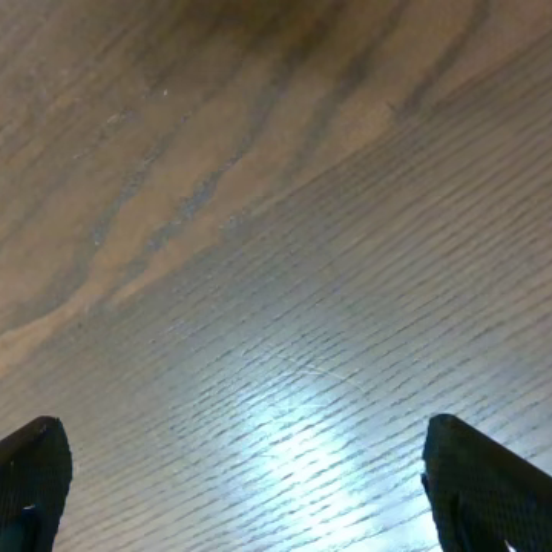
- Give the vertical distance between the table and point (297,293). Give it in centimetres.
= 0.0
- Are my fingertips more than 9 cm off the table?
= yes
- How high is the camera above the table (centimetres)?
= 20.1
